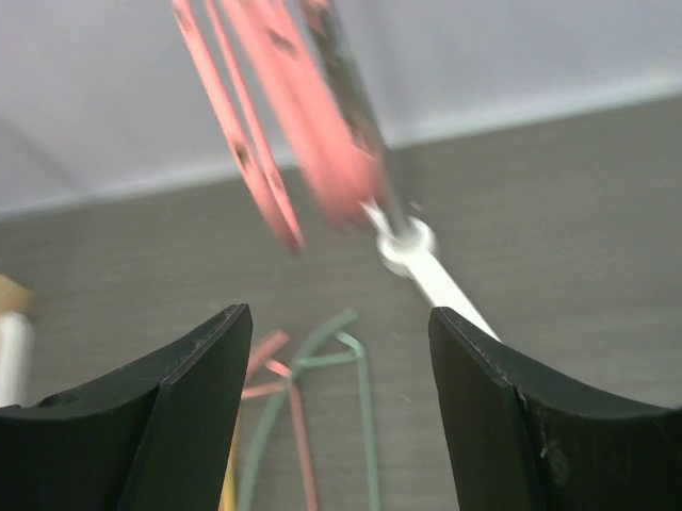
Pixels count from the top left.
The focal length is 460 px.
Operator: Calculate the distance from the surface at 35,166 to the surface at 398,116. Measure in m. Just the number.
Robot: 0.542
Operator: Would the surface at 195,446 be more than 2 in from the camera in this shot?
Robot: yes
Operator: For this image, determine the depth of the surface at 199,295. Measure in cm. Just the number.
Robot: 55.1
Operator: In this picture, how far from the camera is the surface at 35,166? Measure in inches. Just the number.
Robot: 27.2
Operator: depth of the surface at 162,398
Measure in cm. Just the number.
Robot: 8.0
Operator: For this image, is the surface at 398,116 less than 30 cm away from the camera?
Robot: no
